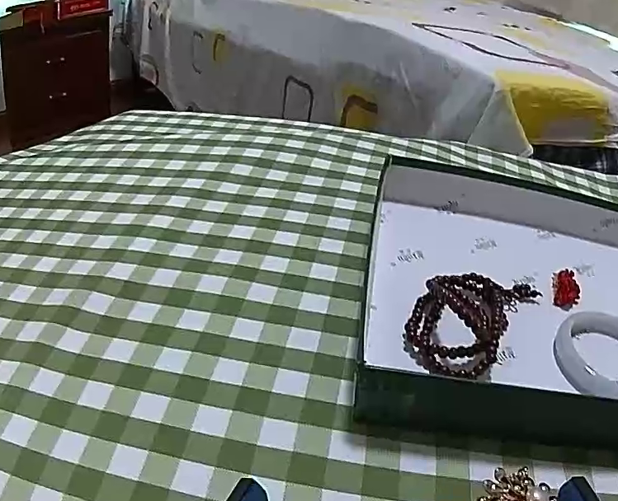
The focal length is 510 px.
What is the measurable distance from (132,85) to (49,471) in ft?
7.530

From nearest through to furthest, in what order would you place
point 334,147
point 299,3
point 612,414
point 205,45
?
point 612,414, point 334,147, point 299,3, point 205,45

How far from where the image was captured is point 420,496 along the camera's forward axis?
17.4 centimetres

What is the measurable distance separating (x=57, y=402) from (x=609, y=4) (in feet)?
6.792

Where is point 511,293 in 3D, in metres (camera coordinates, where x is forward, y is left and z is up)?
(0.276, -0.116, -0.023)

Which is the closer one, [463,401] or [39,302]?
[463,401]

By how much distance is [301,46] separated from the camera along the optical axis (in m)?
0.837

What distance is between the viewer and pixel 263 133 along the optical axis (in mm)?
459

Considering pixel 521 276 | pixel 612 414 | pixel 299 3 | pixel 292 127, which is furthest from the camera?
pixel 299 3

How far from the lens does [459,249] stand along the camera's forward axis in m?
0.320

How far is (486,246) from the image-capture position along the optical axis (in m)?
0.327

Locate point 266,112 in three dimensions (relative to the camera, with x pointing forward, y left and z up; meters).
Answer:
(0.975, 0.091, 0.272)

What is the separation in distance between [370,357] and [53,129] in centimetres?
206.5

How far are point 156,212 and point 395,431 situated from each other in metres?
0.228

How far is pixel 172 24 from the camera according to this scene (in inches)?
56.92

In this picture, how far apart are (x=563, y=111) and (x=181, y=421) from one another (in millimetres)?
578

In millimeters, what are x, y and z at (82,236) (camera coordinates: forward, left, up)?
(319, 152, 15)

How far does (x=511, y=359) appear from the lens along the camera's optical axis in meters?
0.236

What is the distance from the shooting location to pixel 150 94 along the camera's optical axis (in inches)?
83.83

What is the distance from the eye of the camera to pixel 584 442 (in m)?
0.189

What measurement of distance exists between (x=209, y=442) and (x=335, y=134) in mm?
341

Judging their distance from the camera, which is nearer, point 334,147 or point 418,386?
point 418,386

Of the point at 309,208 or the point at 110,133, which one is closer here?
the point at 309,208
